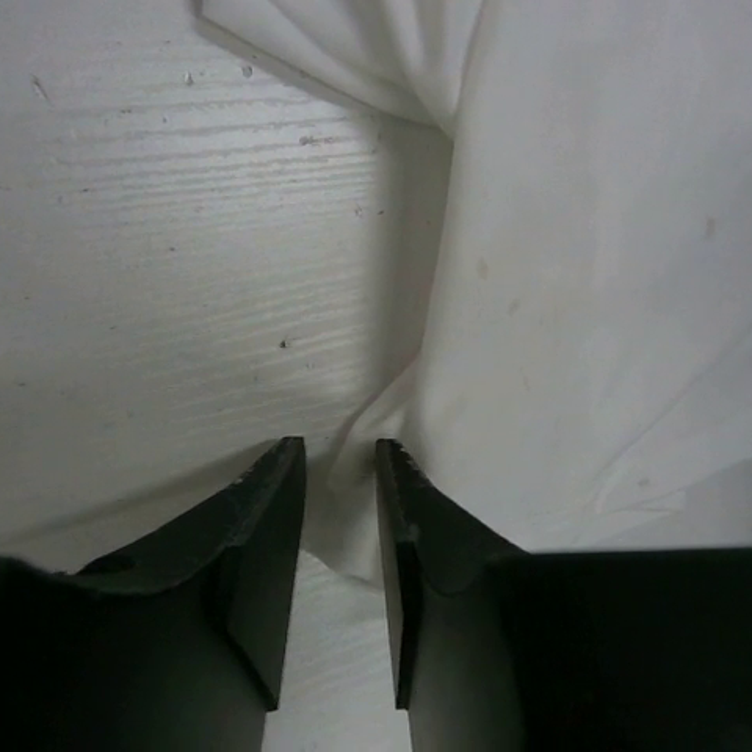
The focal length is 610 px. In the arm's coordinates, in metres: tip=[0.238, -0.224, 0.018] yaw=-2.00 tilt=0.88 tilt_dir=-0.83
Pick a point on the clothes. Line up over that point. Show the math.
Clothes: pixel (619, 282)
Where the gripper would land: (324, 446)
Offset right in the image ≈ 0.091 m
Offset up in the image ≈ 0.044 m
Image right, in the arm's axes = (cos(yaw), sin(yaw)) = (cos(-2.00), sin(-2.00)) = (-0.416, -0.909)
Image up, in the arm's axes = (-sin(yaw), cos(yaw)) = (0.909, -0.416)
Move = offset right * image right + offset up * image up = 0.091 * (-0.416, -0.909) + 0.044 * (0.909, -0.416) = (0.002, -0.101) m
Target = tip + move = (0.238, -0.224) + (0.002, -0.101) = (0.240, -0.325) m
Distance to move = sqrt(0.002^2 + (-0.101)^2) = 0.101 m
Lined up before the move (within 0.02 m)? 0.101 >= 0.02, so no
